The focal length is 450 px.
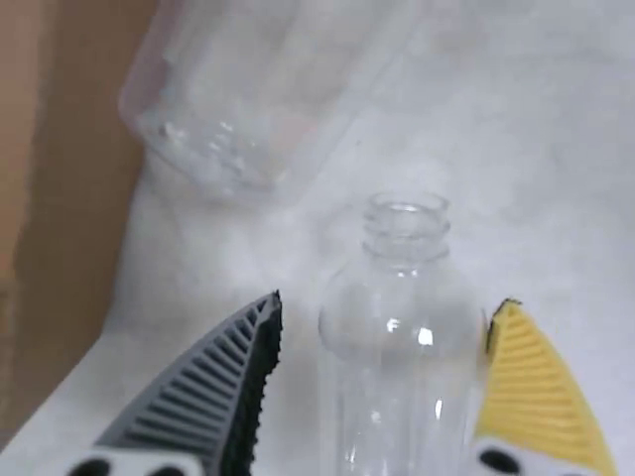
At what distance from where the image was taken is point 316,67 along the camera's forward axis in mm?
125

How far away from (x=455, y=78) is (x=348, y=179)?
0.132 ft

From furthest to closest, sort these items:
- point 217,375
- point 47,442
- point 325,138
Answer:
point 47,442
point 325,138
point 217,375

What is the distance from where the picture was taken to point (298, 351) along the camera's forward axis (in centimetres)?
15.7

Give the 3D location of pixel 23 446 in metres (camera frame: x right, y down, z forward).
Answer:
(-0.122, 0.086, 0.184)

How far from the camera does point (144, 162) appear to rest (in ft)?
0.473

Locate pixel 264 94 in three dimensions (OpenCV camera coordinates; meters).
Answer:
(-0.016, -0.042, 0.129)

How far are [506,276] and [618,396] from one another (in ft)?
0.199

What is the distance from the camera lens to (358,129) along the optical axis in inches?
5.10

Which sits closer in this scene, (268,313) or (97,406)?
(268,313)

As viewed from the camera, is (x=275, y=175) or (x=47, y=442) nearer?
(x=275, y=175)

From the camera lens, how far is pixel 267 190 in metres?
0.139

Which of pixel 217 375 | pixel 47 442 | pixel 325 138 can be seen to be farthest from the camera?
pixel 47 442

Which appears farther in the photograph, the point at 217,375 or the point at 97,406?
the point at 97,406

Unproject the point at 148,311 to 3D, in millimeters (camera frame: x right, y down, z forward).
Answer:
(-60, 26, 159)

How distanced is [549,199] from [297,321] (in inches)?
3.45

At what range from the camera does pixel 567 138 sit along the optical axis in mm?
124

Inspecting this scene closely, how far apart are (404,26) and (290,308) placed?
0.303 ft

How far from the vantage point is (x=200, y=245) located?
0.485ft

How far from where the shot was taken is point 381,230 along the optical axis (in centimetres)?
13.9

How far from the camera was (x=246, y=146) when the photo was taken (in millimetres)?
134

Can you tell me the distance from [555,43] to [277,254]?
0.098 metres
